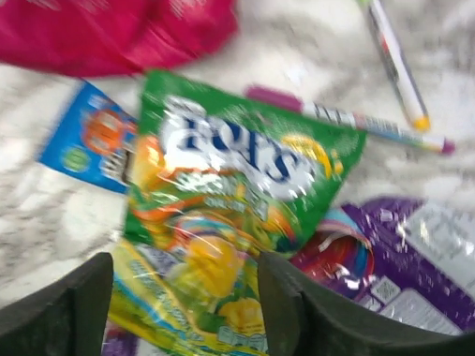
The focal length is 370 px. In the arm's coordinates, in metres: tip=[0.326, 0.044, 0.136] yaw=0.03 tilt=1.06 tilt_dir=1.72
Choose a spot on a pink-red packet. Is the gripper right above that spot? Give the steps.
Pink-red packet: at (89, 25)
Spot straight below the gripper: (210, 262)
Offset right in the image ≈ -0.085 m
Offset up in the image ≈ 0.168 m
Image right, in the arm's axes = (cos(yaw), sin(yaw)) = (cos(0.03), sin(0.03)) = (1.000, 0.030)
Image up, in the arm's axes = (-sin(yaw), cos(yaw)) = (-0.030, 1.000)
Move = offset right × image right + offset up × image up = -0.085 × (1.000, 0.030) + 0.168 × (-0.030, 1.000) = (-0.090, 0.165) m
Target = tip + move = (0.326, 0.044) + (-0.090, 0.165) = (0.236, 0.209) m
Length of the move = √((-0.090)² + 0.165²) = 0.188 m
Lined up (within 0.02 m)? 0.188 ≥ 0.02, so no
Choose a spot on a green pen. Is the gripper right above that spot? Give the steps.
Green pen: at (393, 52)
Spot straight below the gripper: (210, 262)
Offset right in the image ≈ 0.120 m
Offset up in the image ≈ 0.140 m
Image right, in the arm's axes = (cos(yaw), sin(yaw)) = (cos(0.03), sin(0.03)) = (1.000, 0.030)
Image up, in the arm's axes = (-sin(yaw), cos(yaw)) = (-0.030, 1.000)
Move = offset right × image right + offset up × image up = 0.120 × (1.000, 0.030) + 0.140 × (-0.030, 1.000) = (0.116, 0.144) m
Target = tip + move = (0.326, 0.044) + (0.116, 0.144) = (0.442, 0.188) m
Length of the move = √(0.116² + 0.144²) = 0.185 m
Lined up (within 0.02 m)? 0.185 ≥ 0.02, so no
